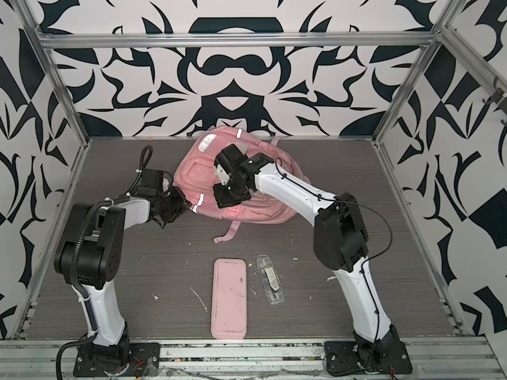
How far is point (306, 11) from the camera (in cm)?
91.4
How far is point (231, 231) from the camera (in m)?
0.975
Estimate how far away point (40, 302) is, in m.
0.849
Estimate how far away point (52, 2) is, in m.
0.879
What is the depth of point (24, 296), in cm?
89.7
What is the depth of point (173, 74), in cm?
107.5
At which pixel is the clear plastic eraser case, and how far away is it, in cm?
(267, 270), 88.4 cm
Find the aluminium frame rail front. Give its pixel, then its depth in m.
(454, 360), 0.765 m
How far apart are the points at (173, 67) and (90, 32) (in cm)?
26.8
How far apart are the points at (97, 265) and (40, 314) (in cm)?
48.8
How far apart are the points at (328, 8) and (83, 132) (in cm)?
97.3
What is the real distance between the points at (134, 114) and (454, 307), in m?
1.210
